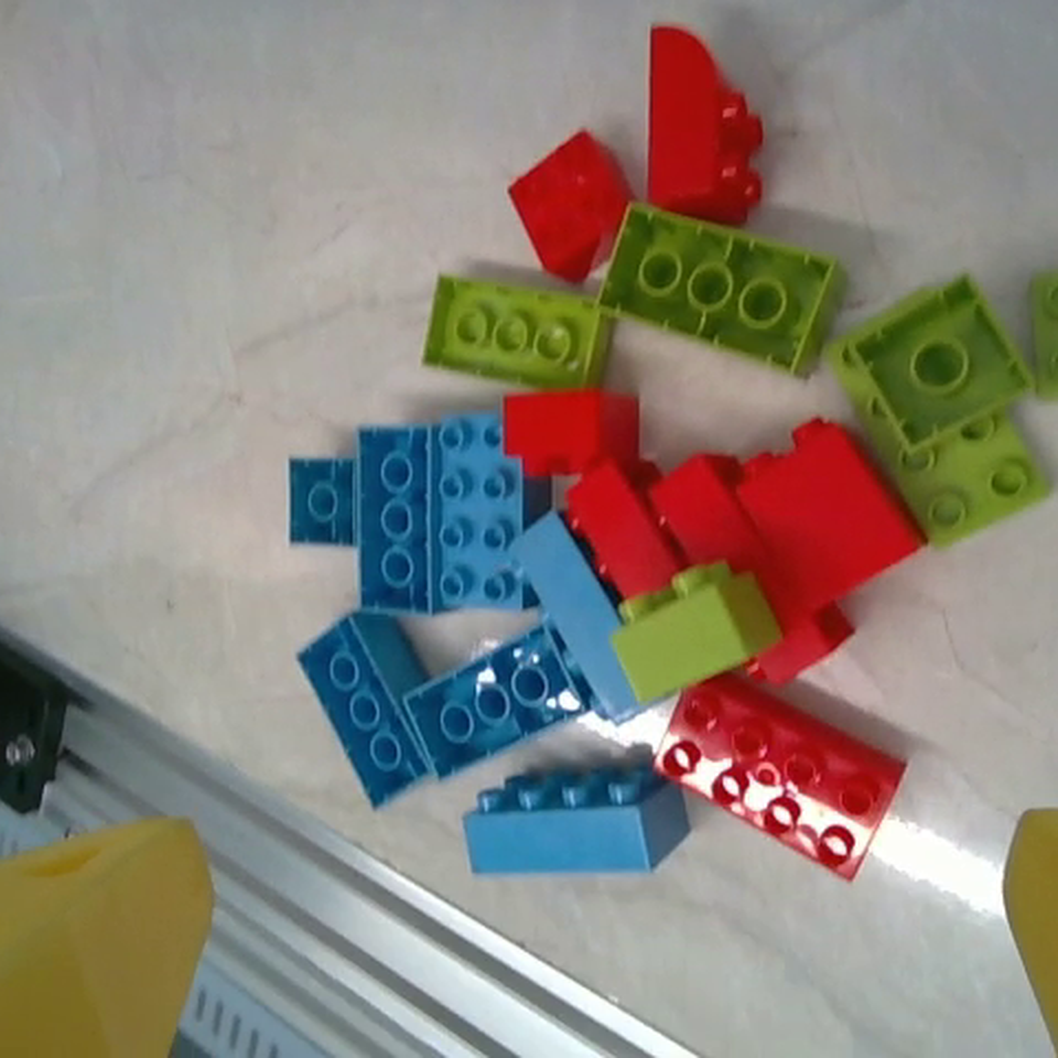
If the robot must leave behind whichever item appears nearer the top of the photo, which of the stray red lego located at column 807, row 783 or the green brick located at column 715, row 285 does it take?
the stray red lego
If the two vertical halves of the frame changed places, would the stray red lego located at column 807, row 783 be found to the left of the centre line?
yes
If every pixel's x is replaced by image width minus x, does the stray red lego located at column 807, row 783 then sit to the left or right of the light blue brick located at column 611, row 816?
left
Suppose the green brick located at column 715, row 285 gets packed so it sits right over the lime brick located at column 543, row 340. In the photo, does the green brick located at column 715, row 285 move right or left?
left
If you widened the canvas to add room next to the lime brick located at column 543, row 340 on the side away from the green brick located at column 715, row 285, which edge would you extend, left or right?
left
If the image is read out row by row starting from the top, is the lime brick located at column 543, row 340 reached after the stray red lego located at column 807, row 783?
no
